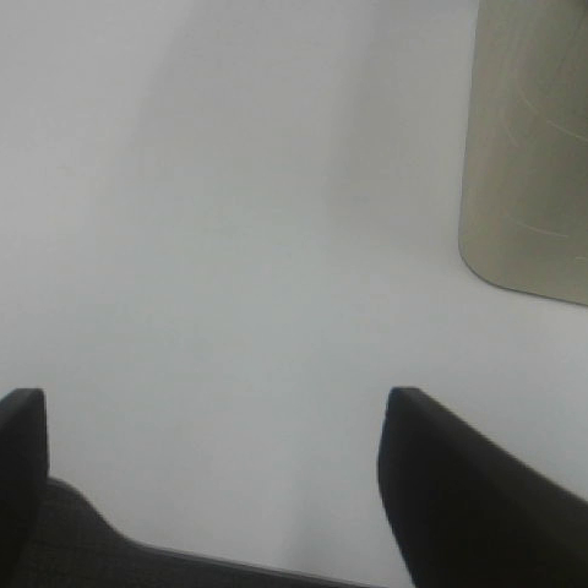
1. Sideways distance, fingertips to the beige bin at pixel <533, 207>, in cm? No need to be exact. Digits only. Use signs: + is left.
-17
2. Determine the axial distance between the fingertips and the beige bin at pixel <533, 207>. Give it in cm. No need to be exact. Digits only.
21
